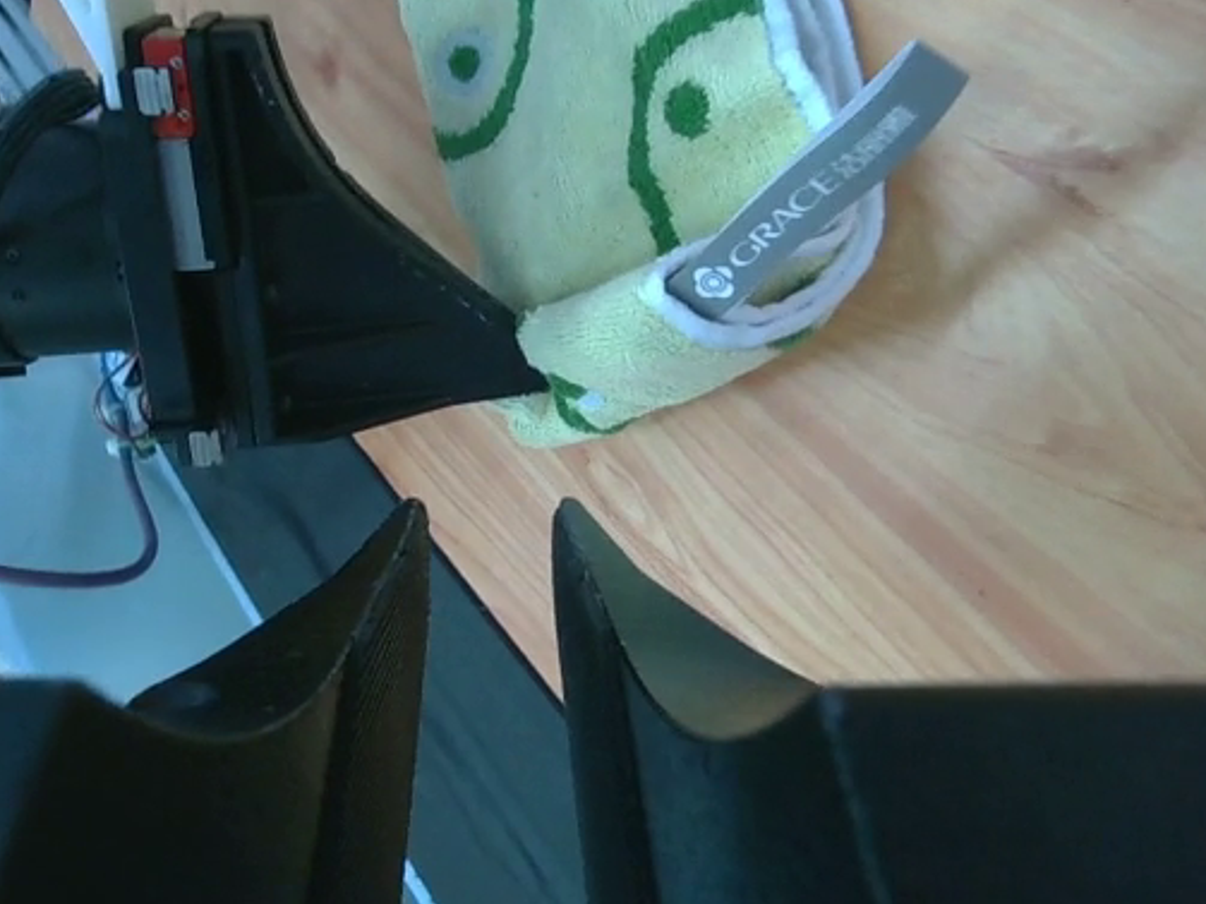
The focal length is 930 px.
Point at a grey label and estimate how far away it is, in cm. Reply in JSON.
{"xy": [873, 135], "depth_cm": 15.5}
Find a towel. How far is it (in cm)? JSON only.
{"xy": [622, 8], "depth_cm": 22.0}
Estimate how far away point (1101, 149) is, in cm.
16.9
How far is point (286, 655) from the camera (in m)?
0.085
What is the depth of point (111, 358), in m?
0.540
